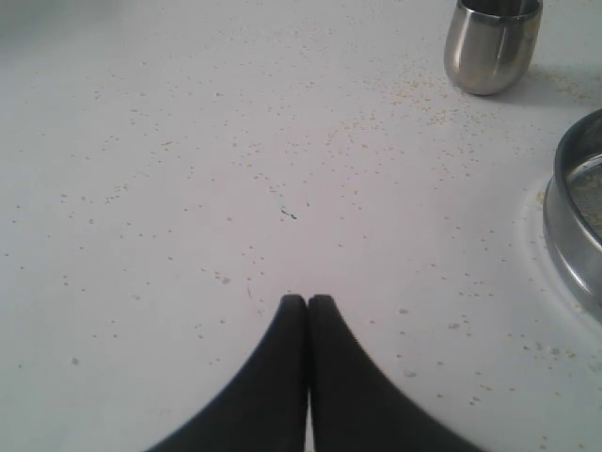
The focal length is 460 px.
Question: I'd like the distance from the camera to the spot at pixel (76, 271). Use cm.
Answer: approximately 30.5 centimetres

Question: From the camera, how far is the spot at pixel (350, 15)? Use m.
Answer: approximately 0.563 metres

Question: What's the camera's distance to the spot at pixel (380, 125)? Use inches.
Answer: approximately 16.0 inches

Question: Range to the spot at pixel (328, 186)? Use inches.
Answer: approximately 13.9 inches

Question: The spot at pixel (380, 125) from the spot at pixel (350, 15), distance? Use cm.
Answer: approximately 22.4 centimetres

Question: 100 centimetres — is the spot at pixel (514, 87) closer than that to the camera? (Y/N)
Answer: Y

